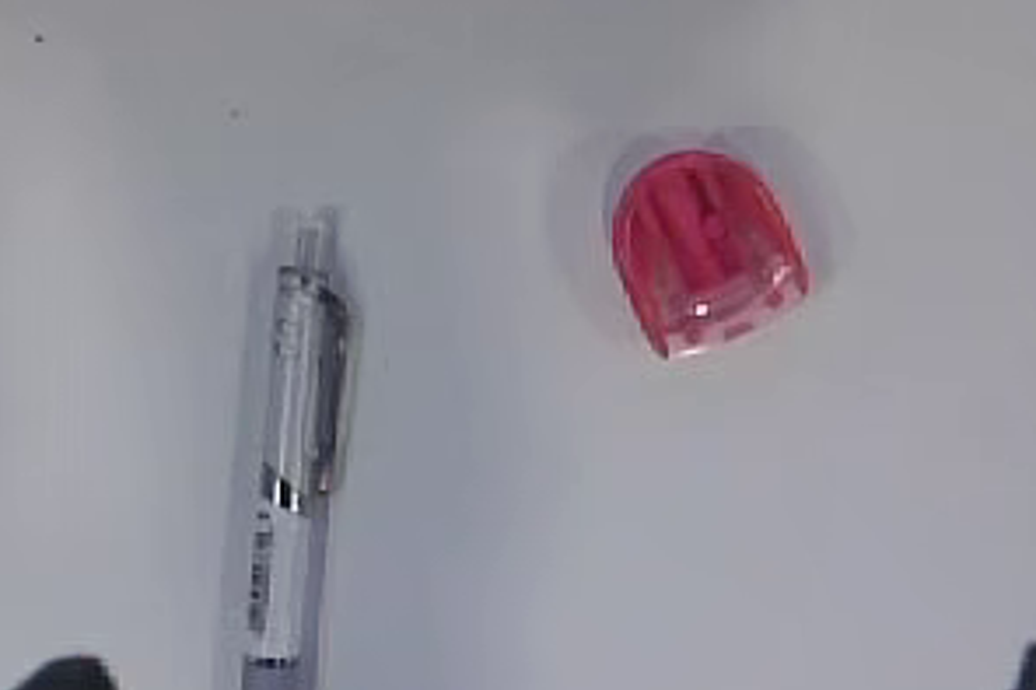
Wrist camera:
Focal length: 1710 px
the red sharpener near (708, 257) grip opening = 0.036 meters
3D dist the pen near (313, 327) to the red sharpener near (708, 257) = 0.086 meters
